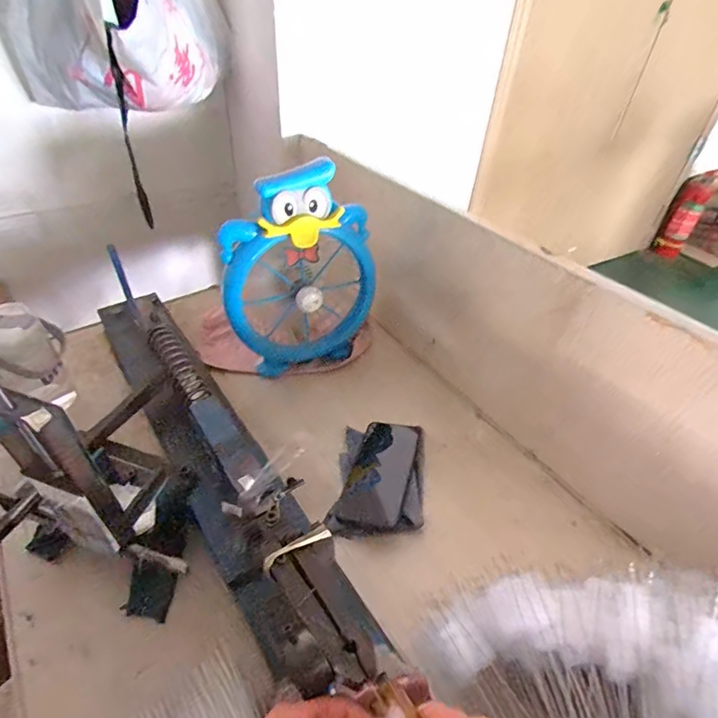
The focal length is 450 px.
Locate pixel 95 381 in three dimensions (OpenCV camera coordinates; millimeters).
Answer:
(-436, 37, 749)

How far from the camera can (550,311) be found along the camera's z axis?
0.538m

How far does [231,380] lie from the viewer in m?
0.725

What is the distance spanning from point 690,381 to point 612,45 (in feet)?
5.522

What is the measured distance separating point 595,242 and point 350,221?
2.143 meters

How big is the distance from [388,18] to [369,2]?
0.085 metres

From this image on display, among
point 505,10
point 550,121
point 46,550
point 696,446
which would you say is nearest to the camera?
point 696,446

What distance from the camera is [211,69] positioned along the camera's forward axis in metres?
0.842

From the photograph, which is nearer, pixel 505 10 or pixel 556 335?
pixel 556 335

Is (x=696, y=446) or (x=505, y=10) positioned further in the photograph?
(x=505, y=10)

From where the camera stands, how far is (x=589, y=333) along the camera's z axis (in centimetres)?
50.8

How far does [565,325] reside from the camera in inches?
20.88

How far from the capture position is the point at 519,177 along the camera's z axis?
1.806m

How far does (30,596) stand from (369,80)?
1.079 m

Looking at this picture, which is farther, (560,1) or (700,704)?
(560,1)

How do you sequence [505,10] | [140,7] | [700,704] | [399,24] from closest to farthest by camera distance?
[700,704] → [140,7] → [399,24] → [505,10]

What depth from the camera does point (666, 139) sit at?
6.605ft

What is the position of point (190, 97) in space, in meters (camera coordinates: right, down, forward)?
(-0.324, -0.503, 0.871)

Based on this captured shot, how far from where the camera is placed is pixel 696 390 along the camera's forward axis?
43.1cm

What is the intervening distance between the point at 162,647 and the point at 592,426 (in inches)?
21.03

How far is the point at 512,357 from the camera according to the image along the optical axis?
0.622 m

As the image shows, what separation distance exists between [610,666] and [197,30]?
1.006 m

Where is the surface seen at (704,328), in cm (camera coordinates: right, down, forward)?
(31.8, -2.8, 41.8)
